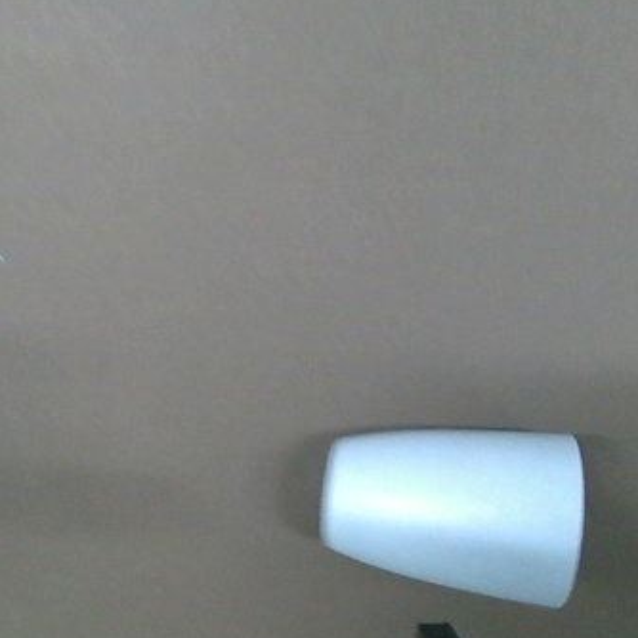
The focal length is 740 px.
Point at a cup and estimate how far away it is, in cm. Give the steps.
Location: (453, 514)
Endpoints: (322, 499), (583, 523)
Size in the image = √((583 − 322)² + (523 − 499)²) = 262 px
Physical size ≈ 11.2 cm
Distance from the camera = focal length × physical size / size in the image = 740 × 11.2 / 262 = 31.6 cm
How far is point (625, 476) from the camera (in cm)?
35.8
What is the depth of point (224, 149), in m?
0.35
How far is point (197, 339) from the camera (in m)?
0.37
